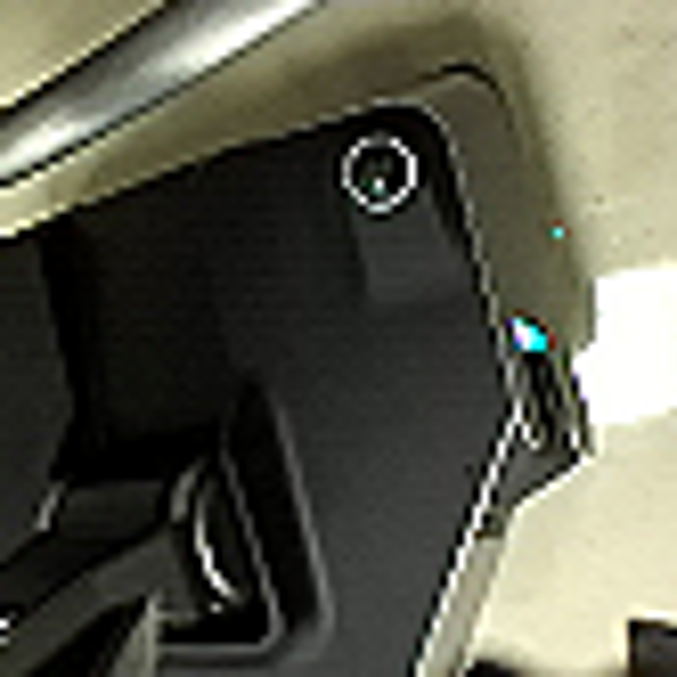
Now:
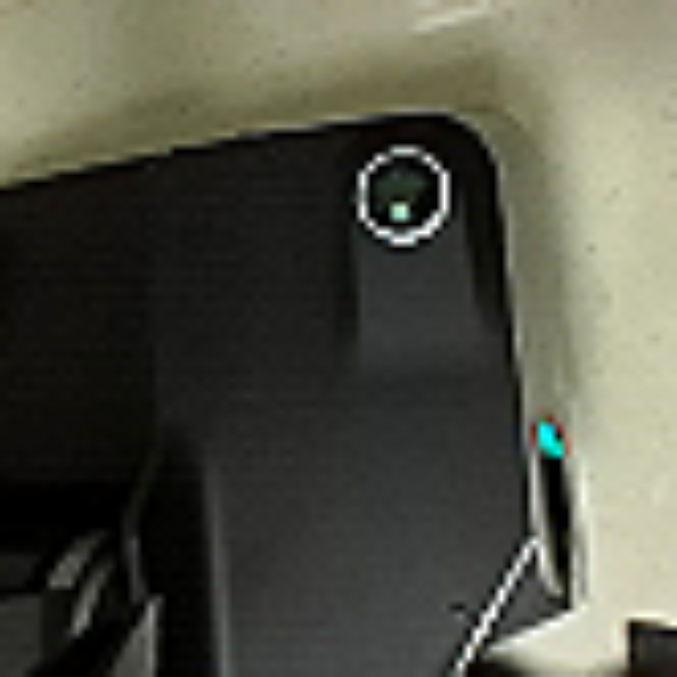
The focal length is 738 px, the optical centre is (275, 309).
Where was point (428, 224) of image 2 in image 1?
[399, 195]
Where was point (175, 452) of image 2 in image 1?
[248, 391]
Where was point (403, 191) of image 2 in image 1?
[379, 171]
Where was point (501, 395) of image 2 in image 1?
[477, 311]
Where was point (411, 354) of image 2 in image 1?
[407, 290]
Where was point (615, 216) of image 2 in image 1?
[597, 129]
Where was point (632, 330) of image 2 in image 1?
[626, 226]
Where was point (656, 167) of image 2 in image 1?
[626, 80]
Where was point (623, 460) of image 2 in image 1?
[636, 338]
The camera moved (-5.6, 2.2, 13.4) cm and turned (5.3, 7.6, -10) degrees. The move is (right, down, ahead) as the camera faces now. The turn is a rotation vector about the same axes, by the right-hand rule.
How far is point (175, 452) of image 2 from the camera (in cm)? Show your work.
Same point in image 1: (248, 391)
Lens distortion: small
Without the rotation = (248, 391) rotated by (-5.3, -7.6, 10) degrees = (128, 448)
Disparity in x = 128 - 175 = -47 px
Pixels from centre = 128 - 275 = -147 px
Depth = (focal length × move right - pixels from centre × move ahead) / disparity = (738 × (-5.6) - (-147) × 13.4) / (-47) = (-4132.8 - (-1969.8)) / (-47) = -2163 / (-47) = 46.0 cm
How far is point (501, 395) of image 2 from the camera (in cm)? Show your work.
Same point in image 1: (477, 311)
Lens distortion: small
Without the rotation = (477, 311) rotated by (-5.3, -7.6, 10) degrees = (367, 404)
Disparity in x = 367 - 501 = -134 px
Pixels from centre = 367 - 275 = 92 px
Depth = (focal length × move right - pixels from centre × move ahead) / disparity = (738 × (-5.6) - 92 × 13.4) / (-134) = (-4132.8 - 1232.8) / (-134) = -5365.6 / (-134) = 40.0 cm
